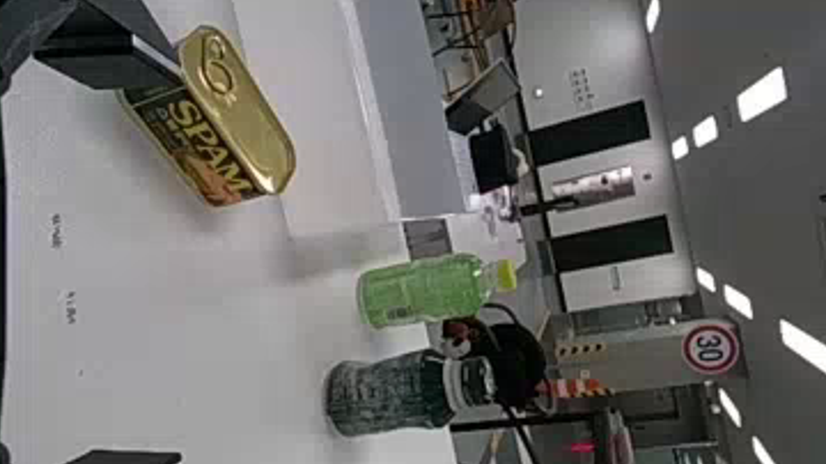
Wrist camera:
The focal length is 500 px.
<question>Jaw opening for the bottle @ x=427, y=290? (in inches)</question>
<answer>Looks like 2.4 inches.</answer>
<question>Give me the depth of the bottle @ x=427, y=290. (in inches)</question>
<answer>Estimated at 18.8 inches.</answer>
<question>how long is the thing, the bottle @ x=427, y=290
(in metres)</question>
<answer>It measures roughly 0.155 metres.</answer>
